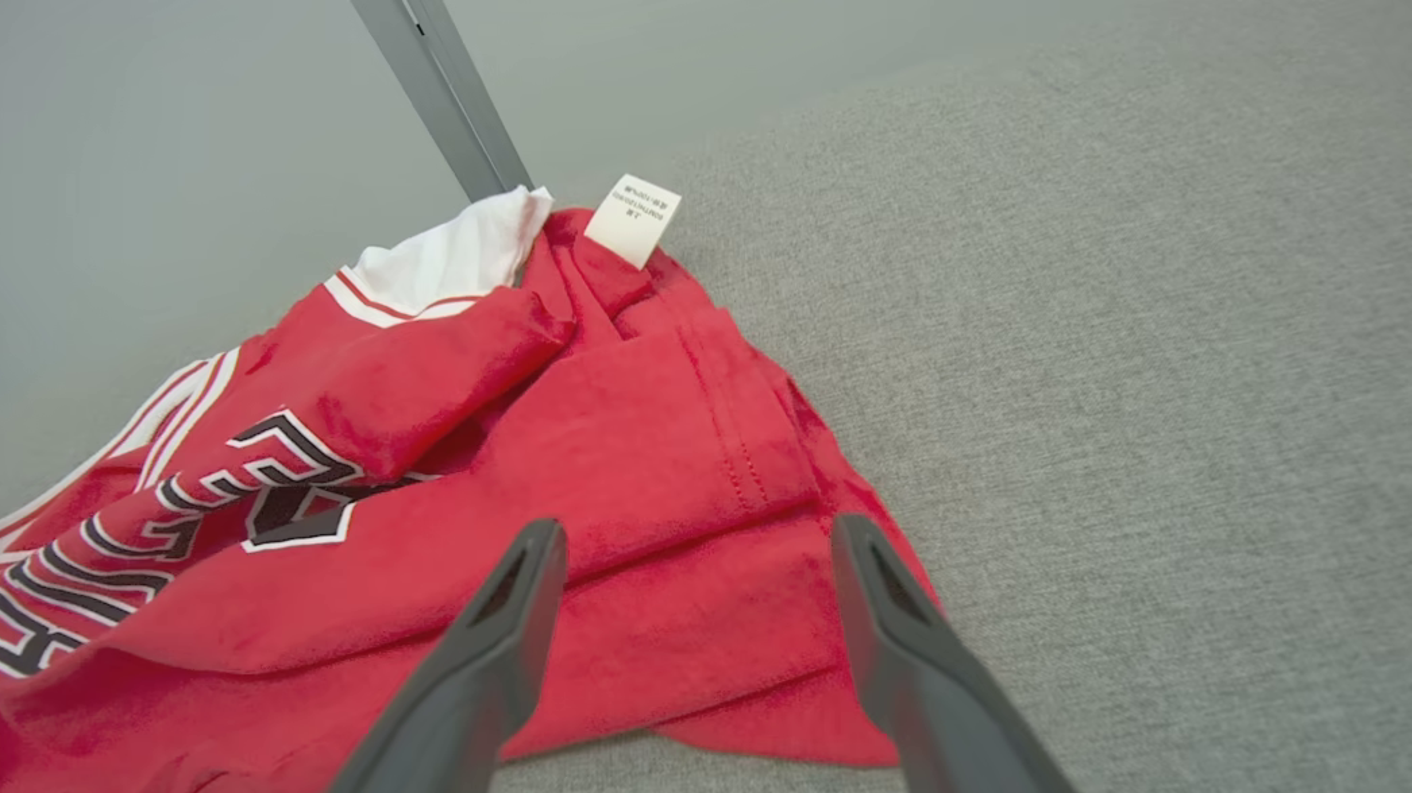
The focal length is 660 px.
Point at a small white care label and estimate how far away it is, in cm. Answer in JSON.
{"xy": [637, 211], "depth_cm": 25.4}
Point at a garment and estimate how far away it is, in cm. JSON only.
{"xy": [134, 679], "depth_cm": 20.5}
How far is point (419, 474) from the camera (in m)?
0.232
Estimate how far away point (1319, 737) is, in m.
0.128
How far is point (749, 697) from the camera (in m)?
0.157
